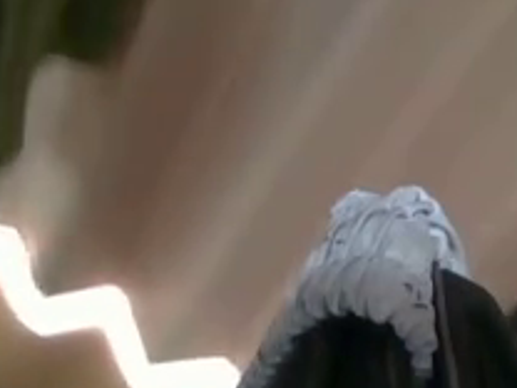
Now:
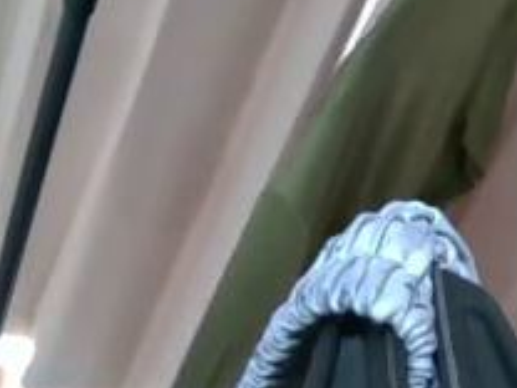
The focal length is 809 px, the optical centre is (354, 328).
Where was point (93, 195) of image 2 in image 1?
out of view
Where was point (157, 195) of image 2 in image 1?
out of view
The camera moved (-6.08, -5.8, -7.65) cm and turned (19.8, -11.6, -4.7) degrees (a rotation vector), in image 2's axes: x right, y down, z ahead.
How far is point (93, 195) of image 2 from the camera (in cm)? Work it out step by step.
In image 1: out of view, so can't triangulate
Estimated depth ≈ 99.6 cm
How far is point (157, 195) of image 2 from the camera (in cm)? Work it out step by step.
In image 1: out of view, so can't triangulate
Estimated depth ≈ 94.5 cm
